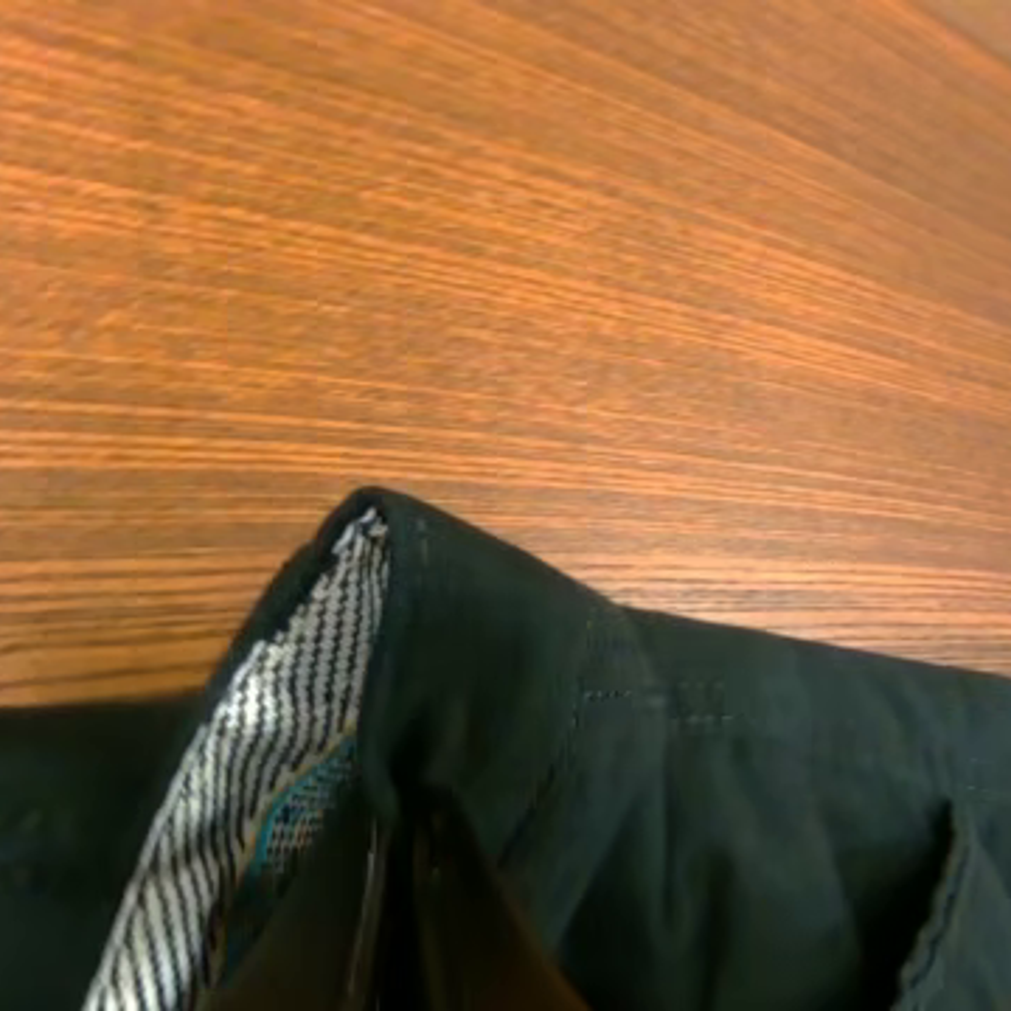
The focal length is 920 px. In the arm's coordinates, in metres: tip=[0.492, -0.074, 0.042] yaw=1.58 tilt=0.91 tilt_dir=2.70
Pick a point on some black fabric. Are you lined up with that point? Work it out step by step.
Black fabric: at (790, 824)
Going straight down, the gripper lands at: (306, 829)
Offset right in the picture ≈ 0.126 m
Offset up in the picture ≈ 0.002 m
Picture right, in the arm's axes = (cos(yaw), sin(yaw)) = (cos(1.58), sin(1.58)) = (-0.009, 1.000)
Picture up, in the arm's axes = (-sin(yaw), cos(yaw)) = (-1.000, -0.009)
Move = offset right · picture right + offset up · picture up = 0.126 · (-0.009, 1.000) + 0.002 · (-1.000, -0.009) = (-0.003, 0.126) m
New position = tip + move = (0.492, -0.074) + (-0.003, 0.126) = (0.489, 0.052) m
Distance to move = √((-0.003)² + 0.126²) = 0.126 m
Lined up (within 0.02 m)? 0.126 ≥ 0.02, so no
